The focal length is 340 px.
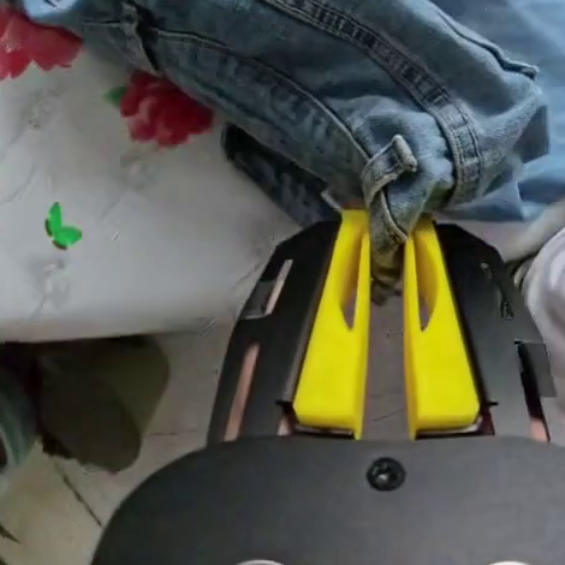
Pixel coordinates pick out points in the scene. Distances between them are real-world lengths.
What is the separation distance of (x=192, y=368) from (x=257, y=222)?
1039mm

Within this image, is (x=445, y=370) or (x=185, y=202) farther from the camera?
(x=185, y=202)

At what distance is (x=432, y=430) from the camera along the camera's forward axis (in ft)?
0.21

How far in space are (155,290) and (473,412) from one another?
0.25 m

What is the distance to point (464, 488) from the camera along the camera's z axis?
46 millimetres

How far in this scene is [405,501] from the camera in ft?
0.16

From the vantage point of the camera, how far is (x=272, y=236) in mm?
257

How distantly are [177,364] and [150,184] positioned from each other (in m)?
1.04

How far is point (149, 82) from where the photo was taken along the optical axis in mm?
240

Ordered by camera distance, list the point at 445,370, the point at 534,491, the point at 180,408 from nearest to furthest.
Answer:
the point at 534,491, the point at 445,370, the point at 180,408

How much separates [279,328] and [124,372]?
986 mm

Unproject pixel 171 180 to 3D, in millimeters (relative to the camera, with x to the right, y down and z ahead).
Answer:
(-87, -72, 250)

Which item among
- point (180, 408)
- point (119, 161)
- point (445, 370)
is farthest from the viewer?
point (180, 408)

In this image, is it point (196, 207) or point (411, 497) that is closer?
point (411, 497)

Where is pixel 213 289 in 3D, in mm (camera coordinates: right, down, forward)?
(-54, 6, 268)

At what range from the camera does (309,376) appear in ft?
0.25

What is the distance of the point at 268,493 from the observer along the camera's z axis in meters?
0.06

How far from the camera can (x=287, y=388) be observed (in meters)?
0.07

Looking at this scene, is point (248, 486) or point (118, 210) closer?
point (248, 486)

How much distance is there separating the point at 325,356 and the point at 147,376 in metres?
1.07

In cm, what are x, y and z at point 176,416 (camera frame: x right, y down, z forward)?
(-41.0, 49.2, 122.6)

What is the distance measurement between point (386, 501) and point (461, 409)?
1.00 inches

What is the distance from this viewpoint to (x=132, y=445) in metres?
0.80
